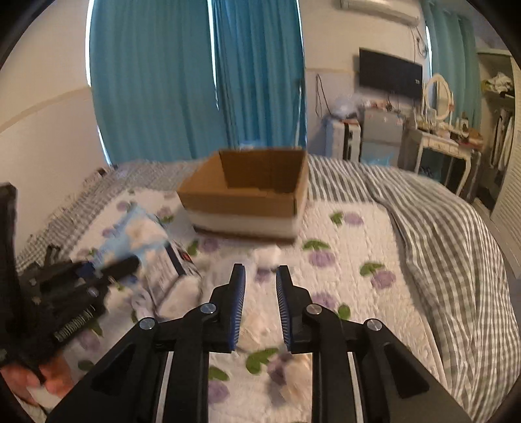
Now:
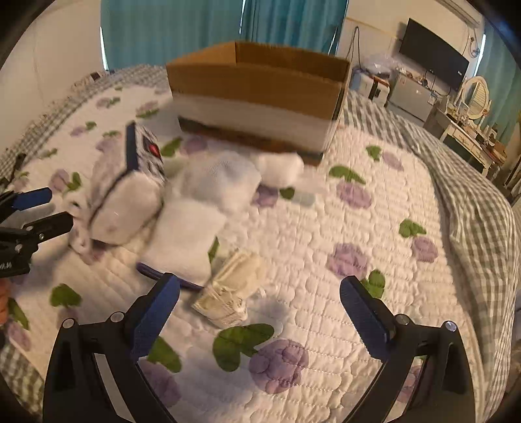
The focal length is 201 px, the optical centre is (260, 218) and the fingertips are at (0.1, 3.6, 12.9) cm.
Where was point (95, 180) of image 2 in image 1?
[152, 279]
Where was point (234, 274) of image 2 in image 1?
[251, 323]
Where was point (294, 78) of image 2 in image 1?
[264, 200]
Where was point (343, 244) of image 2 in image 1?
[316, 294]
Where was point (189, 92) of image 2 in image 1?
[198, 211]
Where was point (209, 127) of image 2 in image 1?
[216, 232]
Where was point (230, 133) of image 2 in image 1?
[231, 234]
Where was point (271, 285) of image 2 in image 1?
[273, 326]
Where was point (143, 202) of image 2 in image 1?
[191, 292]
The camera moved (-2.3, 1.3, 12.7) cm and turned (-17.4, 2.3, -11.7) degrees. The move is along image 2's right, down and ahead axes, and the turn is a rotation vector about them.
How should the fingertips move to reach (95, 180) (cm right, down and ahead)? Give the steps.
Match in image 1: (152, 279)
Lens distortion: too large to triangulate
Depth by eye ≈ 14.2 cm
Right of the camera ≈ -15.7 cm
Down from the camera ≈ -3.7 cm
Offset = (right, down, depth) - fingertips = (-15.7, -3.7, 14.2) - (0.1, 3.6, 12.9) = (-15.8, -7.3, 1.3) cm
Between the fingers? no
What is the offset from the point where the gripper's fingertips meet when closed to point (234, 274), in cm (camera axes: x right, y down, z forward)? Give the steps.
Match in image 1: (251, 323)
Lens distortion: too large to triangulate
Depth by eye ≈ 13.5 cm
Right of the camera = (x - centre x) · depth / focal length = (234 - 260) · 13.5 / 201 = -1.7 cm
Down from the camera = (y - centre y) · depth / focal length = (274 - 218) · 13.5 / 201 = 3.8 cm
Offset = (right, down, depth) - fingertips = (-1.7, 3.8, 13.5) - (0.1, 3.6, 12.9) = (-1.8, 0.2, 0.6) cm
Between the fingers? maybe
